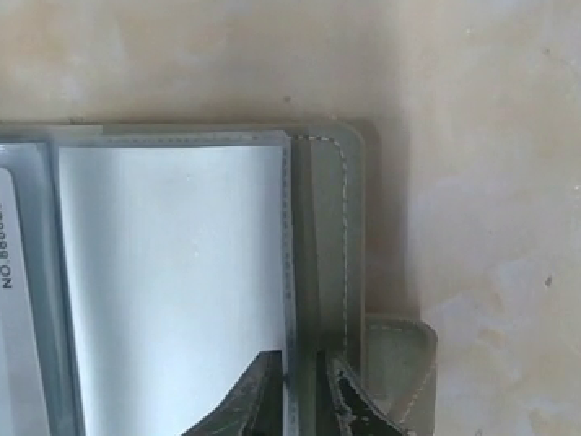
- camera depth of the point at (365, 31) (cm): 15
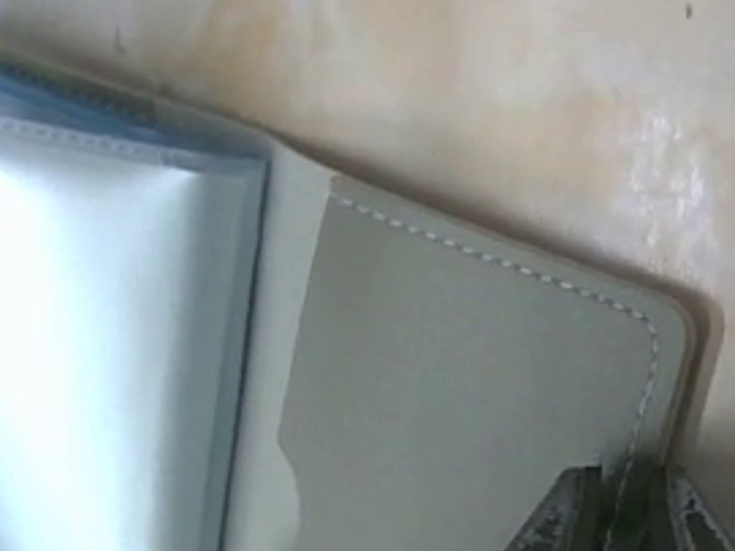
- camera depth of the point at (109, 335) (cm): 19
